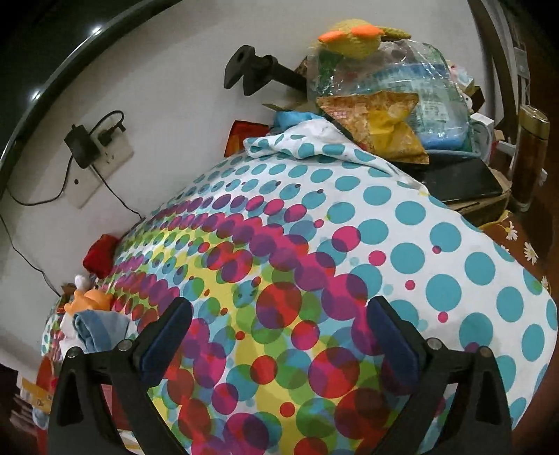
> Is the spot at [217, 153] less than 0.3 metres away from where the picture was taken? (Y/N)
N
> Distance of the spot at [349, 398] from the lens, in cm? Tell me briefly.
In this image, the depth of the spot at [349, 398] is roughly 8.6 centimetres.
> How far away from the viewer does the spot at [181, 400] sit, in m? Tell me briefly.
The depth of the spot at [181, 400] is 0.114 metres.
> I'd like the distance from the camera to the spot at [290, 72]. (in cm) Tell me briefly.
From where the picture was taken, the spot at [290, 72] is about 27.2 centimetres away.
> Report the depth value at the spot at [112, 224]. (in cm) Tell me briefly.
The spot at [112, 224] lies at roughly 34.3 centimetres from the camera.
